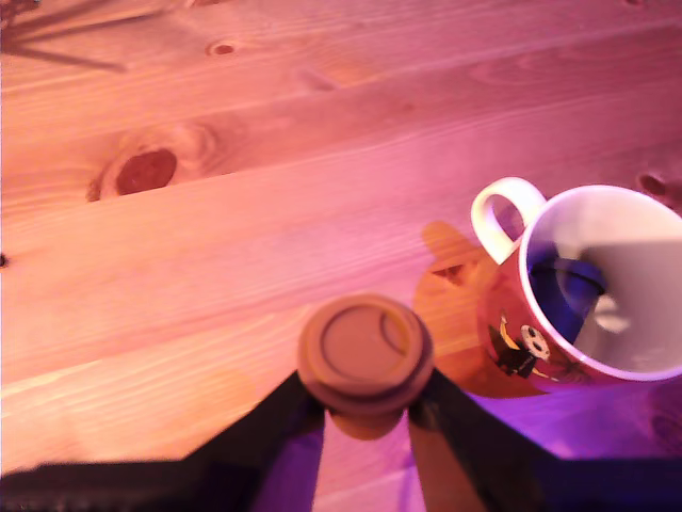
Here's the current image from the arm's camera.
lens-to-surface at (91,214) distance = 27.7 cm.
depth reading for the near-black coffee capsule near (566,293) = 23.6 cm.
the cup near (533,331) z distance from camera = 19.3 cm.
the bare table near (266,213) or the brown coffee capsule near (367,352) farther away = The bare table.
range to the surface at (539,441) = 24.4 cm.
